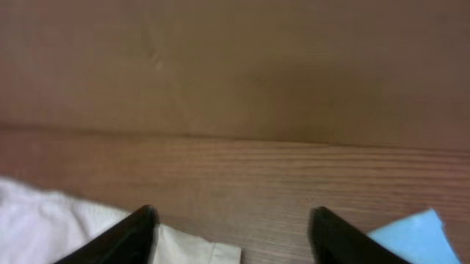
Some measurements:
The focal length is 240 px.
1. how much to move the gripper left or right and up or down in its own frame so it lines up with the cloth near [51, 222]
22.5 cm left; 15.3 cm down
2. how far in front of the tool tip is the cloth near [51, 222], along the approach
14.5 cm
